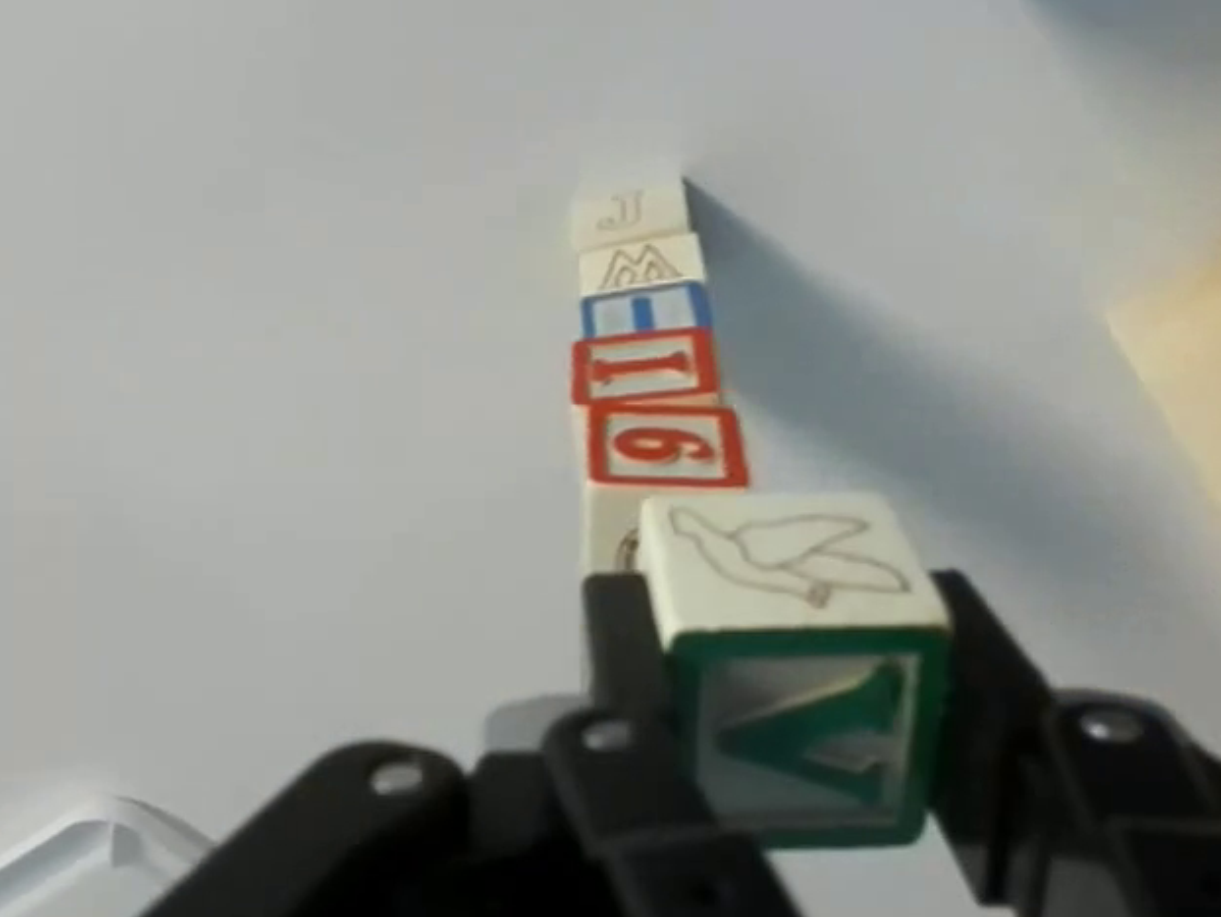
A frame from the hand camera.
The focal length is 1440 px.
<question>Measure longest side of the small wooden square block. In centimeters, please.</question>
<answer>4.0 centimetres</answer>
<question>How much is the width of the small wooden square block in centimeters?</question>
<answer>2.8 centimetres</answer>
